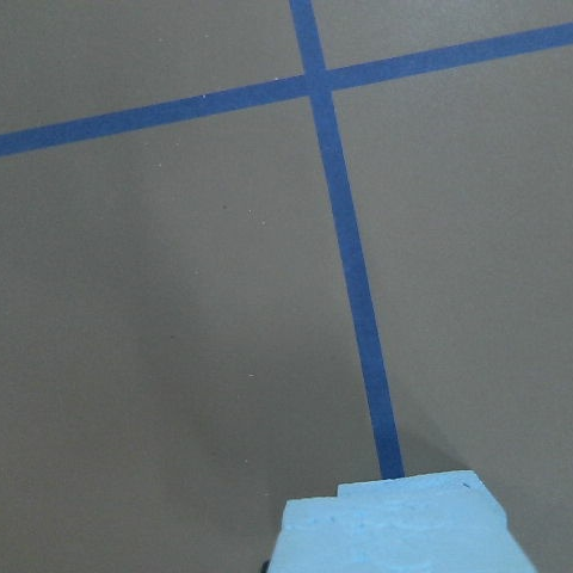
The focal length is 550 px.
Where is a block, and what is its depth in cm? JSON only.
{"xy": [432, 522], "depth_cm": 15.1}
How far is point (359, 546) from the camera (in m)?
0.139
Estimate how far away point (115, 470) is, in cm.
24.3
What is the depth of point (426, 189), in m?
0.249
